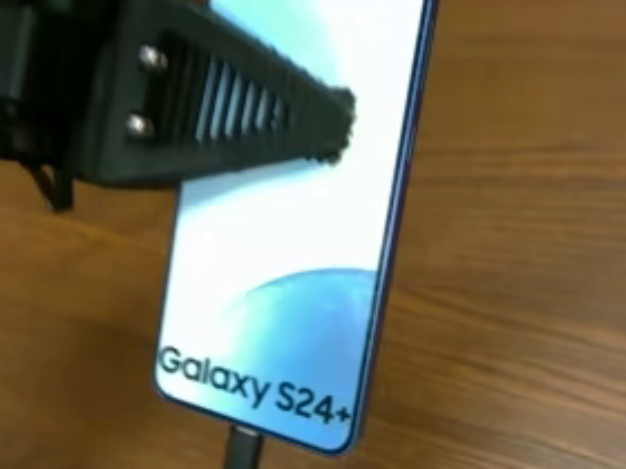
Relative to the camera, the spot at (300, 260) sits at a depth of 22.0 cm.
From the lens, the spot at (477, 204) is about 45.8 cm away.
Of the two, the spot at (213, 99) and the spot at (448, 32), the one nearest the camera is the spot at (213, 99).
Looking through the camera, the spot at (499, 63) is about 51.5 cm away.
